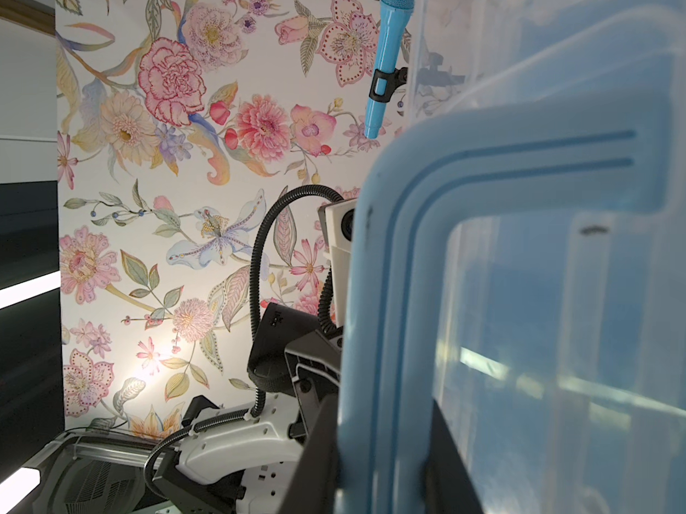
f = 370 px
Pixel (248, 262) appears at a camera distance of 85.0 centimeters.
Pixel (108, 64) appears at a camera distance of 79.3 centimeters.
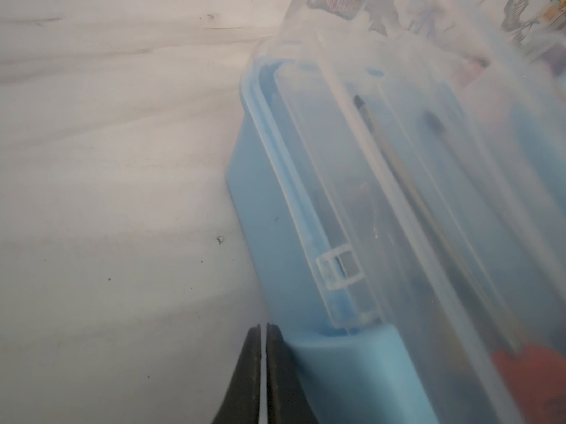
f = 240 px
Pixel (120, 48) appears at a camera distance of 15.9 centimeters.
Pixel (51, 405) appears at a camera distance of 8.8 centimeters.
